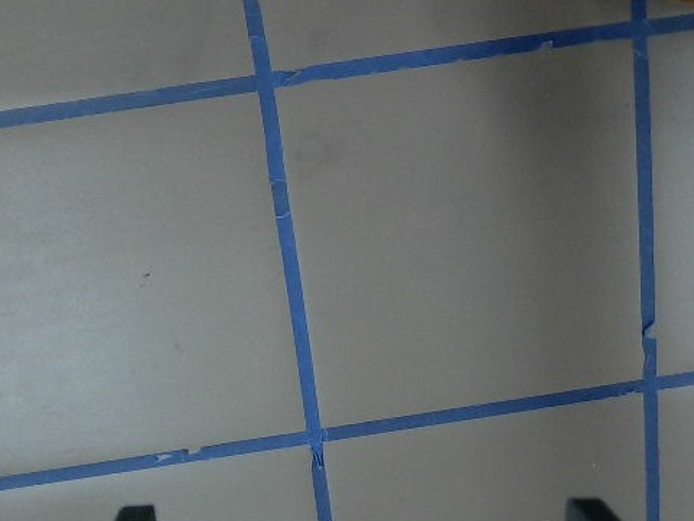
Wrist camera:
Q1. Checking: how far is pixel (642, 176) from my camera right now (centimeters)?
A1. It's 45.0 centimeters away.

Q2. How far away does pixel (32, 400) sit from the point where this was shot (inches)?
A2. Pixel (32, 400) sits about 17.1 inches away.

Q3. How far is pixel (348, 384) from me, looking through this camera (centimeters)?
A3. Somewhere near 45.7 centimeters.

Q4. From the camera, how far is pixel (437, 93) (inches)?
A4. The depth is 16.8 inches.

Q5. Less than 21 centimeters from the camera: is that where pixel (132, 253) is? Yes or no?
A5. No

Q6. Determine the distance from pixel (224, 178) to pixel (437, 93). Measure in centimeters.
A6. That's roughly 14.4 centimeters.

